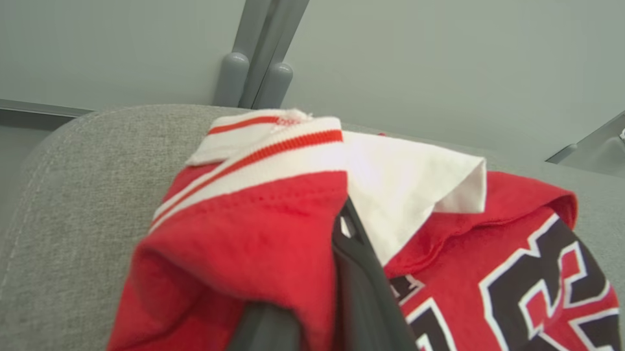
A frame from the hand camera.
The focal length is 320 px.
How far is it from the seat near 58,209 over to pixel 478,140?
0.857 metres.
Distance from camera: which is greater, pixel 478,140 or the red jersey near 478,273?
Pixel 478,140.
Need depth of pixel 430,80 from the camera.
0.598 metres.
Estimate how far from the lens pixel 500,51 is.
0.575 metres.
Estimate the camera's range to pixel 164,139.
0.200 metres.
What is the Euclidean distance between pixel 500,51 and the red jersey near 478,273?
0.592 metres.
